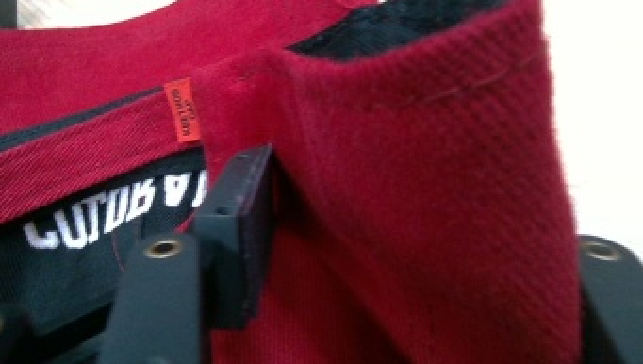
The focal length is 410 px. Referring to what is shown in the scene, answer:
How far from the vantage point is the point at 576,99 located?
129 mm

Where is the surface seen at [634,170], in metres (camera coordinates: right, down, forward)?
(0.089, -0.003, 0.115)

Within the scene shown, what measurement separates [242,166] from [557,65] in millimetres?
114

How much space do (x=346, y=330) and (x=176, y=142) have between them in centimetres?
7.7

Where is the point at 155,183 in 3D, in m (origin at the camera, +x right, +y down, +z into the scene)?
(-0.052, 0.000, 0.128)

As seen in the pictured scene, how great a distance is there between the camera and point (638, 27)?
136 mm

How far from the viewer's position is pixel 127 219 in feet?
0.398

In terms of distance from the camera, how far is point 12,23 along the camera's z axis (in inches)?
8.46

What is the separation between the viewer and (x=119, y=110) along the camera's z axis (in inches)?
4.97

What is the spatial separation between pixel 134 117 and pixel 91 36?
8.9cm

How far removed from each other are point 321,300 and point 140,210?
0.064m

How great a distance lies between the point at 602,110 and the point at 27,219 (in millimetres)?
178

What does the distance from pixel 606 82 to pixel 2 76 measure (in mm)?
221

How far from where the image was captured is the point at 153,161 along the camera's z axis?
12.9cm

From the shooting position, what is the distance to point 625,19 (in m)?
0.139

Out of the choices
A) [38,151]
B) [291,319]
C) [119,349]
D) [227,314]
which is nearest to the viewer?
[119,349]

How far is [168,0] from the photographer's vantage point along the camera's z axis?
0.672 ft

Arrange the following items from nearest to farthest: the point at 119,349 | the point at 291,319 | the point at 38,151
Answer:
1. the point at 119,349
2. the point at 291,319
3. the point at 38,151

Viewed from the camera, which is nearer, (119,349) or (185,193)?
(119,349)

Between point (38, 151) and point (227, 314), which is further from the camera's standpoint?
point (38, 151)

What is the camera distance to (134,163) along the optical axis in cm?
12.5

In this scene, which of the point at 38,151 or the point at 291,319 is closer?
the point at 291,319

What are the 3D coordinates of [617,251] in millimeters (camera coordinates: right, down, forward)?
(51, 12, 70)
